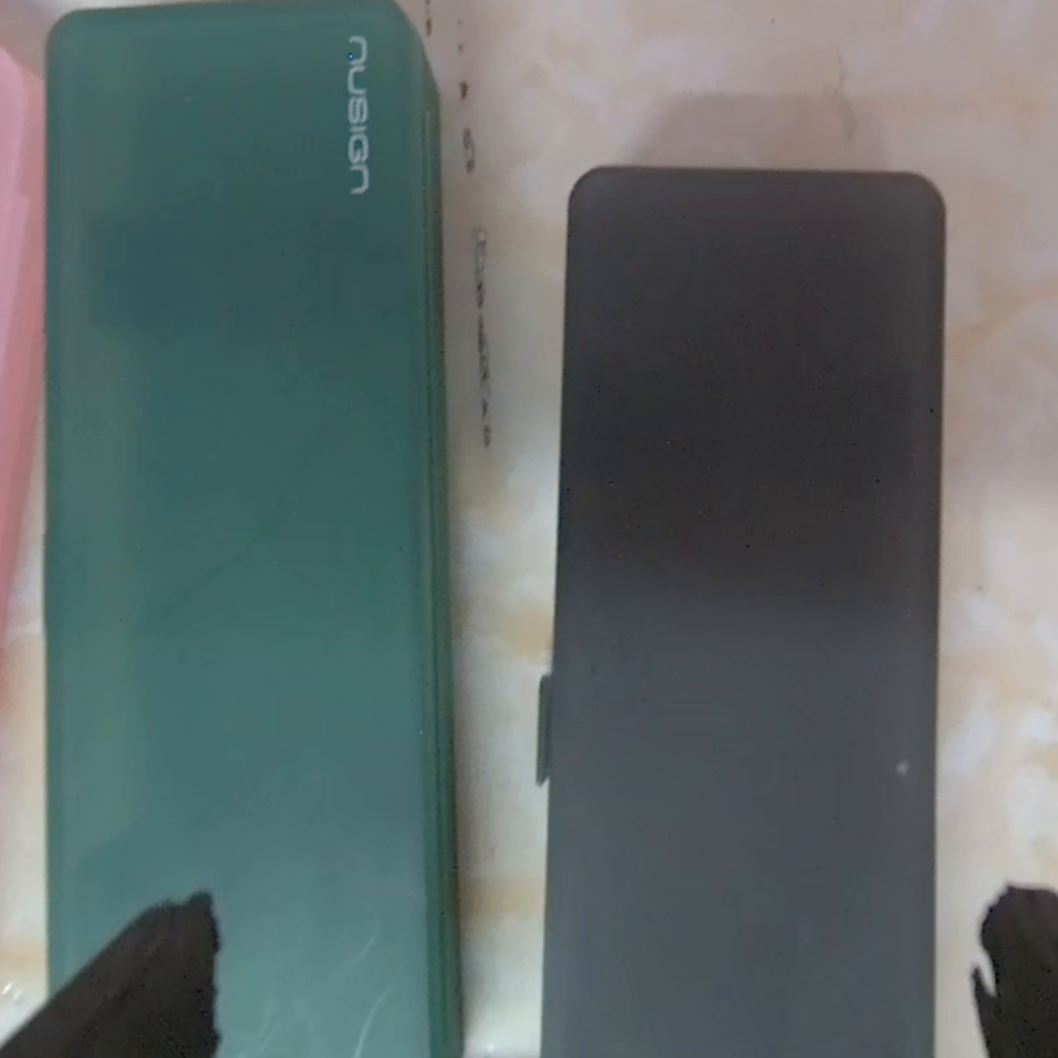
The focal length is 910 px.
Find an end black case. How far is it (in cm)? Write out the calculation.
Position in the image: (747, 557)
Endpoints: (540, 723), (936, 728)
Size in the image = √((936 - 540)² + (728 - 723)²) = 396 px
Real size ≈ 7.0 cm
Depth = focal length × real size / size in the image = 910 × 7.0 / 396 = 16.1 cm
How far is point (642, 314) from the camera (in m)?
0.167
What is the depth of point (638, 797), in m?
0.162
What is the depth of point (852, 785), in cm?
16.0
